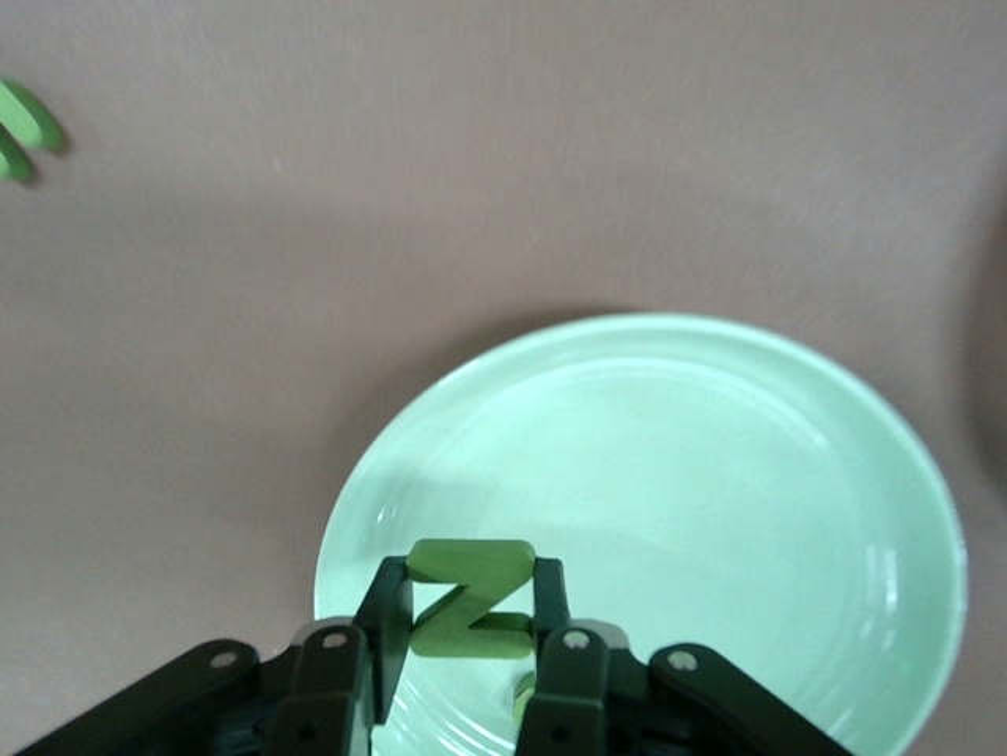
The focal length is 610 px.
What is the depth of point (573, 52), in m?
0.172
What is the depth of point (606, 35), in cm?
17.1
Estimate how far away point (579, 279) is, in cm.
18.8
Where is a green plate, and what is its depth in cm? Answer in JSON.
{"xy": [732, 500], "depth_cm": 20.1}
